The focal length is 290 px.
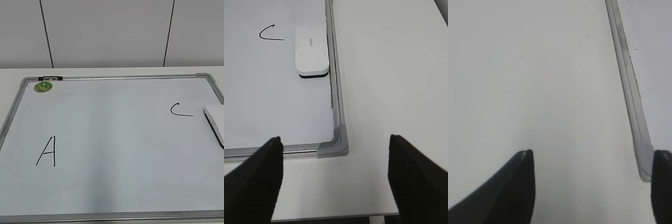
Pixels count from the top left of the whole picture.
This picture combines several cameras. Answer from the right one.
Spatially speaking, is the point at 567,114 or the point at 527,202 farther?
the point at 567,114

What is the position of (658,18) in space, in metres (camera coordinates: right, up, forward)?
(0.168, 0.159, 0.487)

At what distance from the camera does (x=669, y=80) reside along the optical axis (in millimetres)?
413

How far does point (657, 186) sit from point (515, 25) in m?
0.475

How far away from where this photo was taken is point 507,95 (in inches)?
17.51

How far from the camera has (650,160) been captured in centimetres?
35.2

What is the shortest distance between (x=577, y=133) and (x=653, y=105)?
0.365 ft

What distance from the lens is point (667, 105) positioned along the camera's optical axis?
39.1 cm

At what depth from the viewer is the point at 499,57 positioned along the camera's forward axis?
492 mm

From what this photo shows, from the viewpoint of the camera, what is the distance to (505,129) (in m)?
0.412

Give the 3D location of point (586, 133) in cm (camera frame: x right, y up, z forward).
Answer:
(3.4, -2.9, 38.9)

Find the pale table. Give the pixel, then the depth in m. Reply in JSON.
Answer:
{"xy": [511, 67], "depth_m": 0.476}

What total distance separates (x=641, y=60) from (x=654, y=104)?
0.081 m

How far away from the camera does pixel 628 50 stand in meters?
0.457

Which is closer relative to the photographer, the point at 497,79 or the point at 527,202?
the point at 527,202

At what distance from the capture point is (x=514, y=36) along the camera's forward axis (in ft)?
1.694

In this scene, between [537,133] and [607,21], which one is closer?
[537,133]
